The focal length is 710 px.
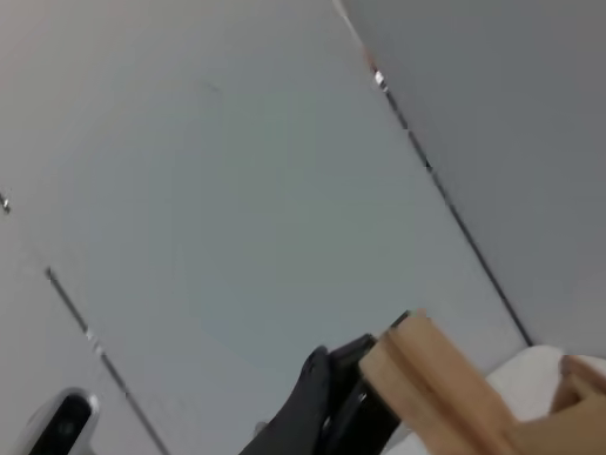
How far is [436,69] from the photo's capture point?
66.2 cm

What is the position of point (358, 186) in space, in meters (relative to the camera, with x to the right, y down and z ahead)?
(0.060, -0.044, 0.759)

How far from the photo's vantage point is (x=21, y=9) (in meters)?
0.672

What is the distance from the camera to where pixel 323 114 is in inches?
29.39

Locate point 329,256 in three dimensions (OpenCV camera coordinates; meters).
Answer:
(0.028, 0.031, 0.755)

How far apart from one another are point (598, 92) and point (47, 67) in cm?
48.6

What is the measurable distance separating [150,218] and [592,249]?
0.408 metres

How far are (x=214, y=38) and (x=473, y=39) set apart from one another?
26.5cm

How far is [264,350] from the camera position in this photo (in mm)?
742

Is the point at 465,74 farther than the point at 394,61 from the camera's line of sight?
No

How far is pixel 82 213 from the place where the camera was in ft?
2.274

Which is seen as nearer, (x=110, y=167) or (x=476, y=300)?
(x=110, y=167)

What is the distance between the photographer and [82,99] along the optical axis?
2.258 ft

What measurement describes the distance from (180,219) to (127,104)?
0.125 metres

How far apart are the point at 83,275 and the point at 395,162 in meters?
0.343

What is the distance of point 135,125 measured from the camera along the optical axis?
27.60 inches

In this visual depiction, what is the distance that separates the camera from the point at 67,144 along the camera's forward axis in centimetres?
68.7

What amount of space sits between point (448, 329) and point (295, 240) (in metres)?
0.199

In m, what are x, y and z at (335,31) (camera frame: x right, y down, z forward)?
(0.034, -0.205, 0.745)

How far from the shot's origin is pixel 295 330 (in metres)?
0.749
